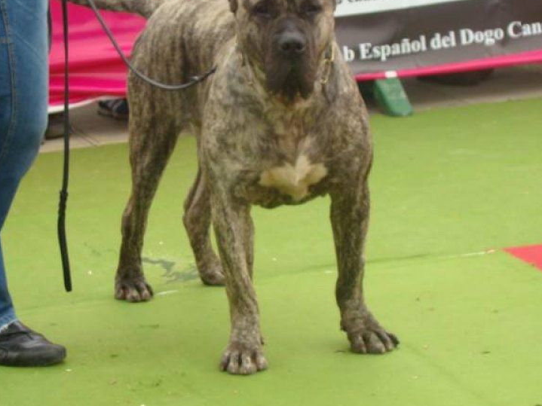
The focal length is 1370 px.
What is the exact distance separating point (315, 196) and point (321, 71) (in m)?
0.46

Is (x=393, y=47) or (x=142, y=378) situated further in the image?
(x=393, y=47)

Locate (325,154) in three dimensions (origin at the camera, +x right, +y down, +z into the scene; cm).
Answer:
(18, -16, 461)

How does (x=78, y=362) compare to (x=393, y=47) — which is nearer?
(x=78, y=362)

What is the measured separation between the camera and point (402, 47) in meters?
8.83

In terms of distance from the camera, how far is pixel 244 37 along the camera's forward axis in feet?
14.8

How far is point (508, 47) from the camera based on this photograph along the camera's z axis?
9.00m

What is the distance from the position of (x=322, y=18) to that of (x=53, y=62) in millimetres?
4079

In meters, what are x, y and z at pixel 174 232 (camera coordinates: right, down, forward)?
(-0.46, 0.14, 6.48)

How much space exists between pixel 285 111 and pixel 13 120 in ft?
3.13

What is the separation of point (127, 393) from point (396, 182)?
2972 mm

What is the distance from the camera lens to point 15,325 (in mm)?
4828

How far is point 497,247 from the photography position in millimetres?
5949

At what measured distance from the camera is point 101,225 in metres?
6.62

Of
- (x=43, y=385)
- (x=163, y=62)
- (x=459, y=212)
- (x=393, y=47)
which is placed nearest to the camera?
(x=43, y=385)

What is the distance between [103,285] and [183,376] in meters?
1.22

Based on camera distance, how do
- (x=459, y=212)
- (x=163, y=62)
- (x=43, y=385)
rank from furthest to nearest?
1. (x=459, y=212)
2. (x=163, y=62)
3. (x=43, y=385)

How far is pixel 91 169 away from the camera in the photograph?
770 centimetres

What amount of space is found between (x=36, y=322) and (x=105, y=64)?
3428mm

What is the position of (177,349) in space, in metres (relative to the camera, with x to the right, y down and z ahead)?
(-0.34, 0.53, 4.91)

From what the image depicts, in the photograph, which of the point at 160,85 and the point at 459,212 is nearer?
the point at 160,85

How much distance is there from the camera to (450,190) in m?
6.91

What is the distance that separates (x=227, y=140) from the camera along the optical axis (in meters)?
4.65
